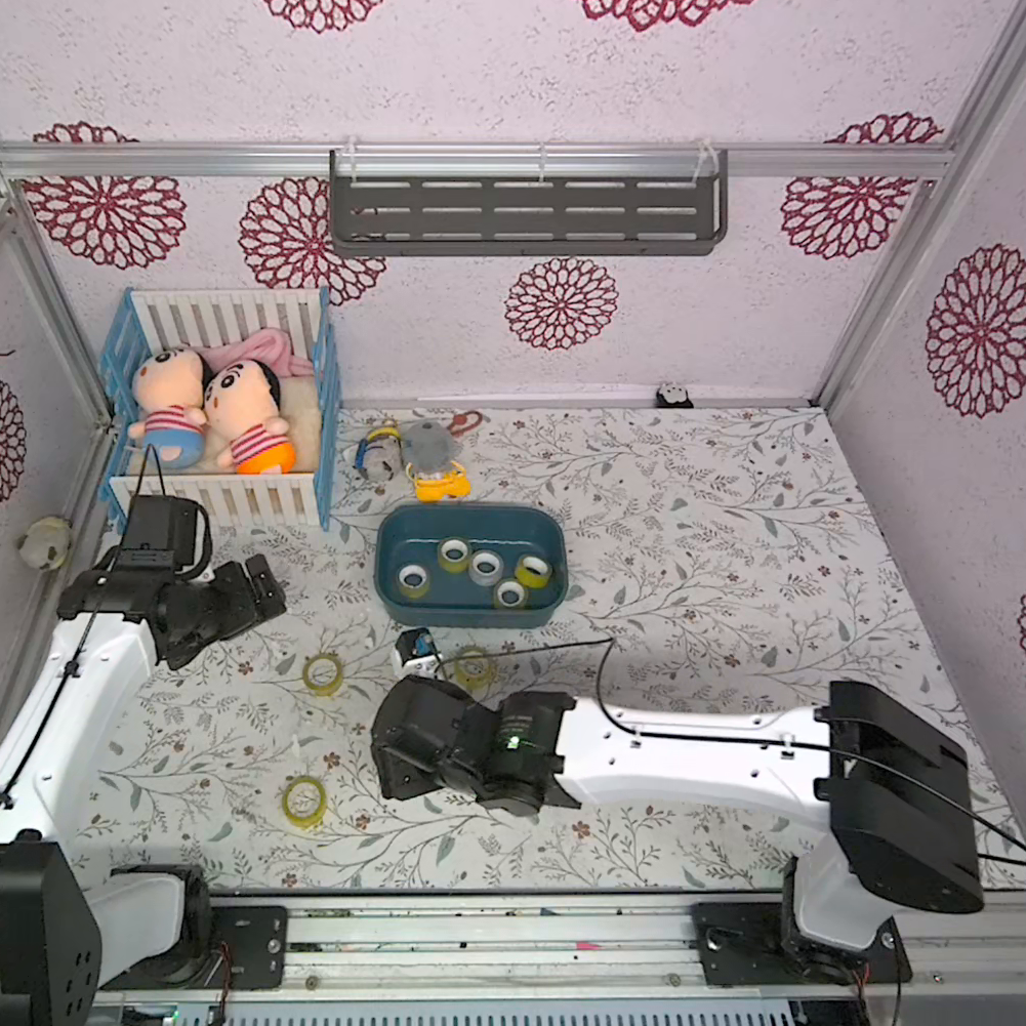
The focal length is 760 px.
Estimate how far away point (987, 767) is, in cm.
87.2
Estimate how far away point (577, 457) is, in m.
1.18
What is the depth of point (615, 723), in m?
0.54
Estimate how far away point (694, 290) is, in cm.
113.6
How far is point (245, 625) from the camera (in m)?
0.75
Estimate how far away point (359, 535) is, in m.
1.08
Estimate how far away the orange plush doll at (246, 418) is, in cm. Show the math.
Real size ≈ 15.7 cm
Endpoints: (231, 362), (260, 474)
Size in pixels = √((260 − 231)² + (474 − 362)²) = 116 px
Distance from the camera = focal length × real size ÷ size in pixels = 760 × 15.7 ÷ 116 = 102.9 cm
